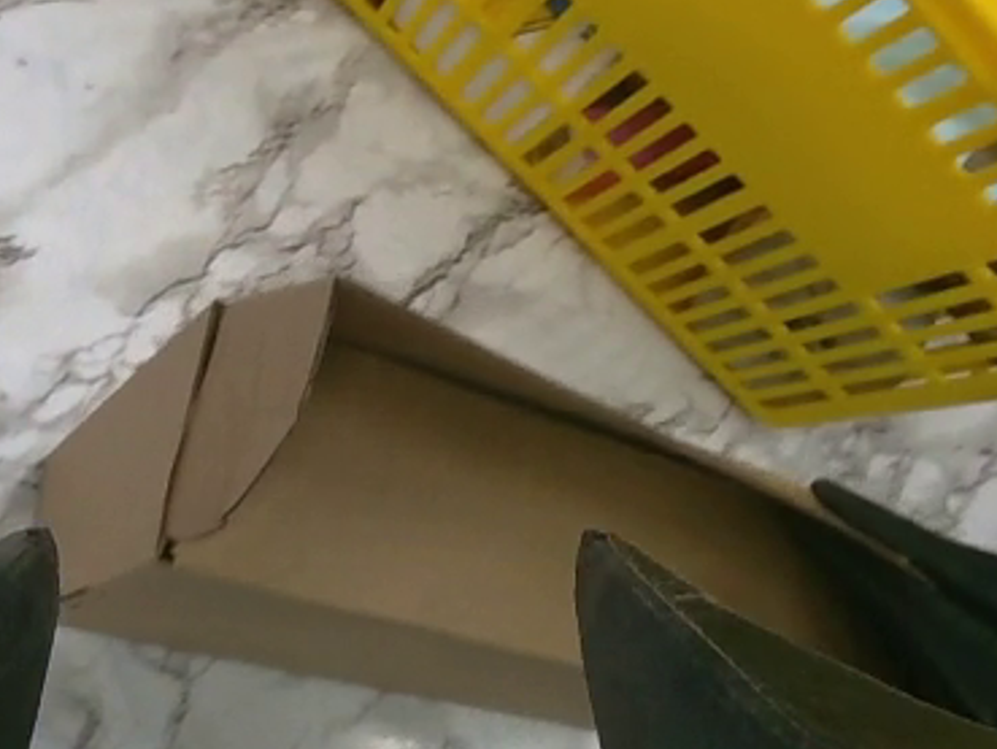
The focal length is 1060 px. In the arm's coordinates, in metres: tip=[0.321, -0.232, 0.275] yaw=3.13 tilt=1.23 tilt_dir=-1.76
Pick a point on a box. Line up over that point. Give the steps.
Box: pixel (433, 534)
Spot straight below the gripper: (8, 684)
Offset right in the image ≈ 0.062 m
Offset up in the image ≈ 0.024 m
Image right, in the arm's axes = (cos(yaw), sin(yaw)) = (cos(3.13), sin(3.13)) = (-1.000, 0.012)
Image up, in the arm's axes = (-sin(yaw), cos(yaw)) = (-0.012, -1.000)
Move = offset right * image right + offset up * image up = 0.062 * (-1.000, 0.012) + 0.024 * (-0.012, -1.000) = (-0.062, -0.023) m
Goal = tip + move = (0.321, -0.232) + (-0.062, -0.023) = (0.259, -0.255) m
Distance to move = sqrt((-0.062)^2 + (-0.023)^2) = 0.066 m
Lined up before moving (within 0.02 m)? 0.066 >= 0.02, so no
